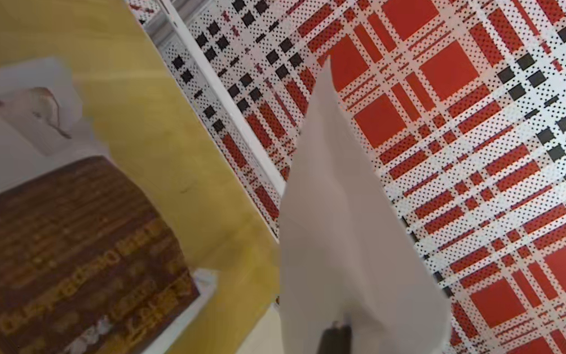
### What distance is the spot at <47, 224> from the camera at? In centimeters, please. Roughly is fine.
12 centimeters

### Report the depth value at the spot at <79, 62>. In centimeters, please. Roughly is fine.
19 centimeters

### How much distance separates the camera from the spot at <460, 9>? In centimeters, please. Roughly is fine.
53 centimeters

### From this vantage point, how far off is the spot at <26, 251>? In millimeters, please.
110 millimeters

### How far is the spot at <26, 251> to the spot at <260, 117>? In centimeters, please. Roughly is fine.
63 centimeters

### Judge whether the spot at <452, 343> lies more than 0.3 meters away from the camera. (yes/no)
yes

